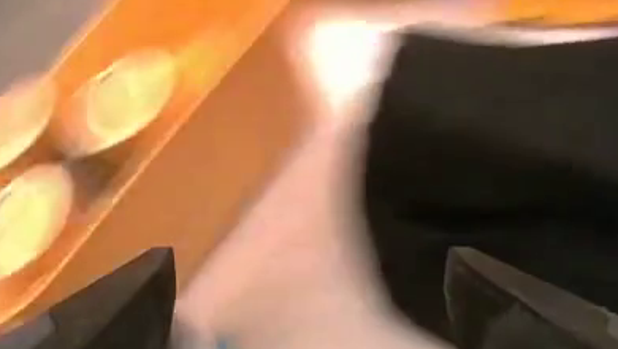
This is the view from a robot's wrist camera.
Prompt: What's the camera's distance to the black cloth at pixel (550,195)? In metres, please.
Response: Approximately 0.269 metres

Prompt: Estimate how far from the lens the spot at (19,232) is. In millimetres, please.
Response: Approximately 256 millimetres

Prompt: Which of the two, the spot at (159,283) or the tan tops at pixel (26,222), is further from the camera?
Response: The tan tops at pixel (26,222)

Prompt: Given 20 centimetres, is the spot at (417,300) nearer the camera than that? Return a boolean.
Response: False

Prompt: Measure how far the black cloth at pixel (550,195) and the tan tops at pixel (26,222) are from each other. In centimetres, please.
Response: Approximately 27.1 centimetres

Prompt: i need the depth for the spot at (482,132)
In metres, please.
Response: Approximately 0.275 metres

